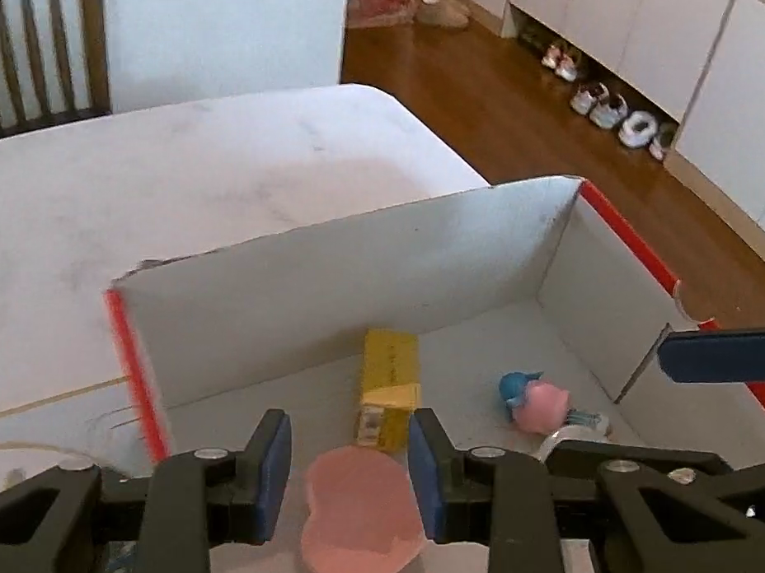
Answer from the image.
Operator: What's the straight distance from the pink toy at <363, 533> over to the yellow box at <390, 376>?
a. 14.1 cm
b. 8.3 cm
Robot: b.
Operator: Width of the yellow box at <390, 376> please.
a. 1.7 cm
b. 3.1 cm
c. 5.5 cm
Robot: b.
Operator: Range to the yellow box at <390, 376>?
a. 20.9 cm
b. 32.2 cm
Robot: b.
